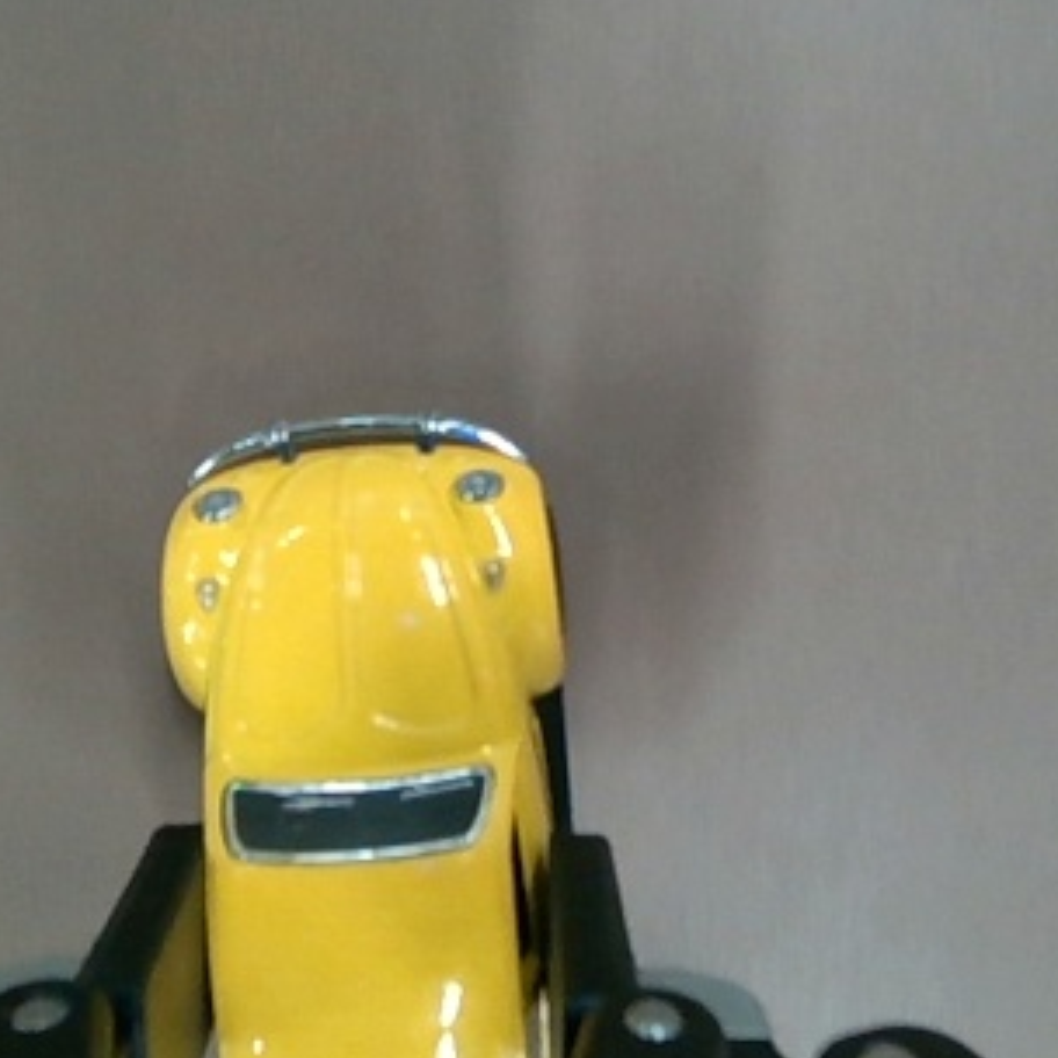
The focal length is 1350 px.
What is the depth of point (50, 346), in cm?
17.2
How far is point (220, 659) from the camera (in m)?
0.146
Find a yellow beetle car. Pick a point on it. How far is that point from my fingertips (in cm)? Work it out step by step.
Where the fingertips would meet: pixel (389, 910), depth ≈ 16.4 cm
Yellow beetle car: pixel (356, 833), depth ≈ 14.2 cm
Forward = object depth − fingertip depth = 14.2 − 16.4 = -2.2 cm
Right of the fingertips ≈ -0.2 cm
Down from the fingertips ≈ -1.6 cm
Straight-line distance = √(forward² + right² + down²) = √((-2.2)² + (-0.2)² + (-1.6)²) = 2.7 cm
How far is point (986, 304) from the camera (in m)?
0.168
